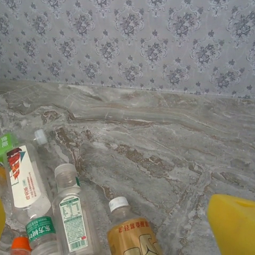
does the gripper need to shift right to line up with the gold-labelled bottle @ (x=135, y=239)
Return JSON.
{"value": true}

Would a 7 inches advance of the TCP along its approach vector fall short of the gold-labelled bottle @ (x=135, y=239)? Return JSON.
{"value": false}

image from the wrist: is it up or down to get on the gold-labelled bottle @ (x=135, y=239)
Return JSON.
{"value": "down"}

